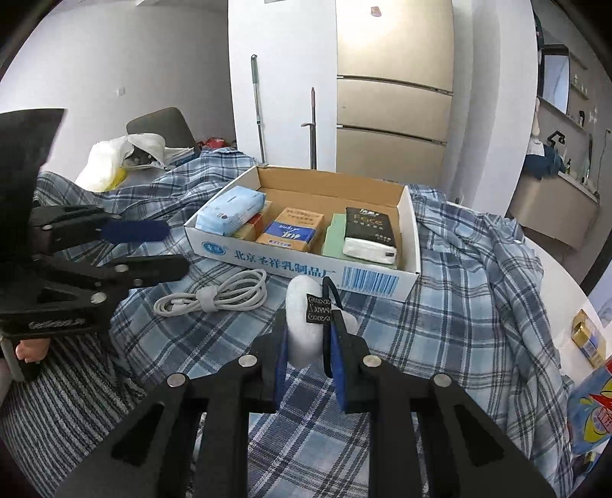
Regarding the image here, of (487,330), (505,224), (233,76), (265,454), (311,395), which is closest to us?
(265,454)

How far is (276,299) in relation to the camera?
0.213 meters

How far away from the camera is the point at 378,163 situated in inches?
40.57

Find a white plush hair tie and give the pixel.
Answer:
(302, 310)

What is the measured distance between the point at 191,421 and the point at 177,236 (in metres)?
0.282

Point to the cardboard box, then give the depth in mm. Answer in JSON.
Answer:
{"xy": [268, 261], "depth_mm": 222}

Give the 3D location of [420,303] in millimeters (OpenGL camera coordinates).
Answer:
(111, -47, -205)

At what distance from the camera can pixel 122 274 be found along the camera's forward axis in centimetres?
9.9

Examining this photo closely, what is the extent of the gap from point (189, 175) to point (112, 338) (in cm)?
35.0

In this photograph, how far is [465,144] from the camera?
1.121 meters

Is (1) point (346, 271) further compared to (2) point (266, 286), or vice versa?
(2) point (266, 286)

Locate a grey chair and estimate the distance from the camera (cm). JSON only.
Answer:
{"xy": [161, 123], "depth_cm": 81.3}

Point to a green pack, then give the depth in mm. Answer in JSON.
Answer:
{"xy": [335, 234], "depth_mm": 241}

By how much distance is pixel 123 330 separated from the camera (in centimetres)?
17.5

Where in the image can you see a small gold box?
(589,337)

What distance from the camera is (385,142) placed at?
37.44 inches

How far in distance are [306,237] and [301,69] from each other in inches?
61.28

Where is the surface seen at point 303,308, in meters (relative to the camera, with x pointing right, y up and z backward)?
(-0.001, -0.024, -0.106)

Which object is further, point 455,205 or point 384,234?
point 455,205

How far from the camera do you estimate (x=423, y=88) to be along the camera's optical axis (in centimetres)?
72.1

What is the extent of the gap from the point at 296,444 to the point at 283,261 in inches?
6.07

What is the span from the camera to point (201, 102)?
8.060ft

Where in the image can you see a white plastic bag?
(111, 161)
